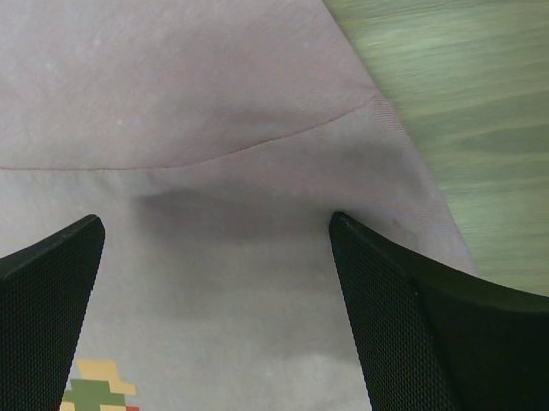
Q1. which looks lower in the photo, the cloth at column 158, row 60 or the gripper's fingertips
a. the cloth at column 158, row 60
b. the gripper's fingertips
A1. b

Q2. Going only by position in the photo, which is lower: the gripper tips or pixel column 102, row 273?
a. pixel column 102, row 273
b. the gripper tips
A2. a

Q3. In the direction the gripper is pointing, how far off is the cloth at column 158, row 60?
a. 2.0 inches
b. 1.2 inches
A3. a

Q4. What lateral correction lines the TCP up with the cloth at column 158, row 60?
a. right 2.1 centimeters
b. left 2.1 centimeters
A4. b

